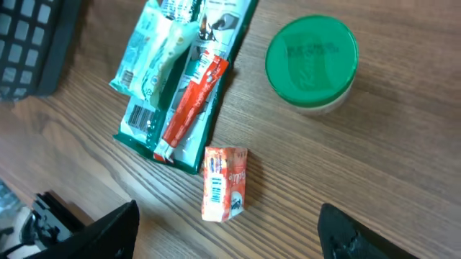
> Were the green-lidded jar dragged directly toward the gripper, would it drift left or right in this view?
left
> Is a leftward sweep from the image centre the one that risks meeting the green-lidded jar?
no
